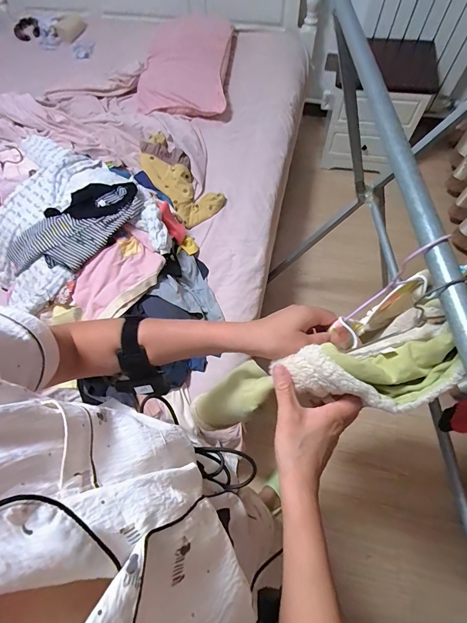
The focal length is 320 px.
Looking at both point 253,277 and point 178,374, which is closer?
point 178,374

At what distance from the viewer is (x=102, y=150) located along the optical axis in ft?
3.647

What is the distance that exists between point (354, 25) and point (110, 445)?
0.642 meters

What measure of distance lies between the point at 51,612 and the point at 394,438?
141.3cm

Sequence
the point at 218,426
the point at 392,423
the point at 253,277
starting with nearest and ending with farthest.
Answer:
the point at 218,426 → the point at 253,277 → the point at 392,423

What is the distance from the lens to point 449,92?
5.862 feet

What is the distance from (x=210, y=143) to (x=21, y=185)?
2.494ft

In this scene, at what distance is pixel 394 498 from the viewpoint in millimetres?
1252

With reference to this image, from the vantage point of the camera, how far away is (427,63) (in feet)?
5.606

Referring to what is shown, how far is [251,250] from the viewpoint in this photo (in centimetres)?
118.4

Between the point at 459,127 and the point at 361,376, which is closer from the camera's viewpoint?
the point at 361,376

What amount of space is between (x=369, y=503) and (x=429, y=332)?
119.2 cm

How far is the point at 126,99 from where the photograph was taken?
1.449m

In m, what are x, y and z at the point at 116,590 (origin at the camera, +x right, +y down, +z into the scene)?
(-0.063, 0.150, 0.173)

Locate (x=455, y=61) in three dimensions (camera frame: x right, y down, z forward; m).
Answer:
(1.152, -1.300, 1.670)

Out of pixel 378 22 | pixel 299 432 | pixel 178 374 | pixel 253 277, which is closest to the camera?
pixel 299 432

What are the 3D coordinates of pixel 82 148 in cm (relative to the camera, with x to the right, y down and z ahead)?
(-51.0, -54.8, 108.2)

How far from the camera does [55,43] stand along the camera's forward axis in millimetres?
1384

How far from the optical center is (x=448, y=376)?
14.11 inches

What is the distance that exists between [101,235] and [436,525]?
1515 millimetres

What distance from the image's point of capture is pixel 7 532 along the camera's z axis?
0.520 ft

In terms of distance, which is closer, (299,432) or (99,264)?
(299,432)

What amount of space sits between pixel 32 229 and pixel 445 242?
987mm
